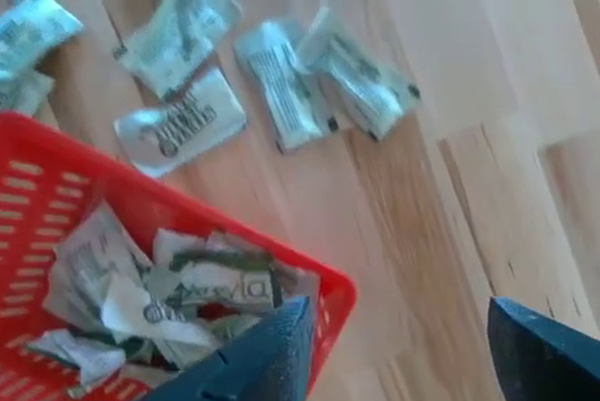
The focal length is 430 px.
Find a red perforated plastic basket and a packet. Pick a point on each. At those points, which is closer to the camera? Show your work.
Red perforated plastic basket: pixel (36, 178), depth ≈ 18.1 cm
Packet: pixel (300, 111), depth ≈ 21.2 cm
Comparison: 18.1 < 21.2
Closer to the camera: red perforated plastic basket
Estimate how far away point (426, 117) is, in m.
0.216
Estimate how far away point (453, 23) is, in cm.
21.5
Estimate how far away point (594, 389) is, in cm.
6.5
